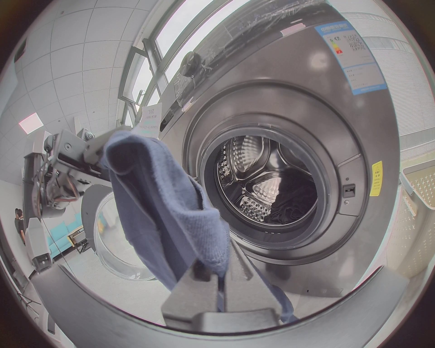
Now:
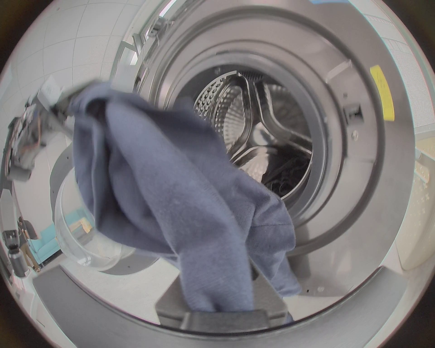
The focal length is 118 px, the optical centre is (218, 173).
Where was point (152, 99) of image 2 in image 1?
[188, 138]
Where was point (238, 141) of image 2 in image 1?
[256, 163]
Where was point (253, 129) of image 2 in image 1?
[270, 156]
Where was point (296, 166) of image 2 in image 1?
[305, 194]
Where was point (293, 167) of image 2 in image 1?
[303, 195]
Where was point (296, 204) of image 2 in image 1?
[302, 233]
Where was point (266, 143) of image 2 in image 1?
[281, 168]
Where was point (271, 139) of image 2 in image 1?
[285, 165]
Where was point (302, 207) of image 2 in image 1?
[306, 236]
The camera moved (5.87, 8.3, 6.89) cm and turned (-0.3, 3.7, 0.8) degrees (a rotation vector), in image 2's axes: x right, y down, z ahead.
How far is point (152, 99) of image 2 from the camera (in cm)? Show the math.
In image 1: (188, 138)
Lens distortion: too large to triangulate
Depth ~ 23.4 cm
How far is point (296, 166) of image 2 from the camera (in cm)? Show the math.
In image 1: (305, 194)
Lens distortion: too large to triangulate
Depth ~ 27.9 cm
